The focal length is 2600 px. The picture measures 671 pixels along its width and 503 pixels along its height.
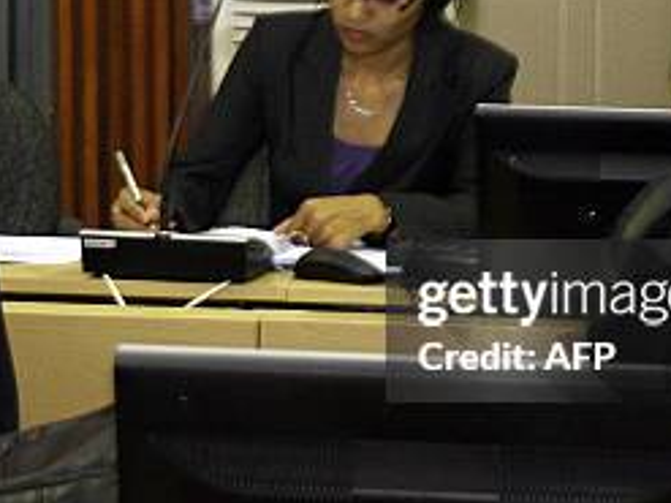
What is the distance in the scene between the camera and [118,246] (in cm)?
374

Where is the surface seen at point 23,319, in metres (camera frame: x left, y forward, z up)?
(0.42, 3.49, -0.09)

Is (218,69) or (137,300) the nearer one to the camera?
(137,300)

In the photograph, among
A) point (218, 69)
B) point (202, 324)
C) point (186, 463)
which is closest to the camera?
point (186, 463)

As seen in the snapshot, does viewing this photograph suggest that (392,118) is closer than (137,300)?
No

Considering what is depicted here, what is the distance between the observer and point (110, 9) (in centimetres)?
653

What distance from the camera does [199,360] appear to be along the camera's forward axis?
5.71ft

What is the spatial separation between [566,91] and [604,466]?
4.95 meters

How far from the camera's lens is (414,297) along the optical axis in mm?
1804

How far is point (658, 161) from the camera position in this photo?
3.10m

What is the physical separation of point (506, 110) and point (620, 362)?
1.56 m

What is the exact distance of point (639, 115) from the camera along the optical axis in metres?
3.12

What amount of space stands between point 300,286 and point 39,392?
1.33 ft

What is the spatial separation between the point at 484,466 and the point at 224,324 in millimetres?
1728

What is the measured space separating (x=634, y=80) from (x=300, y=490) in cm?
510

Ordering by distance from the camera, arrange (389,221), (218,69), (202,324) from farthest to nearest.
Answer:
(218,69) → (389,221) → (202,324)

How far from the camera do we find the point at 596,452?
1.73 meters

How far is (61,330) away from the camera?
3480 mm

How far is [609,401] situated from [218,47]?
4464 millimetres

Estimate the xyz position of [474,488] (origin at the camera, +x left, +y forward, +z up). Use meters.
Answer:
(-0.09, 1.73, -0.16)

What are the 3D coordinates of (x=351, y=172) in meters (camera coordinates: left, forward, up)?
(-0.03, 4.60, 0.14)

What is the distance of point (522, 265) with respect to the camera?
1882mm
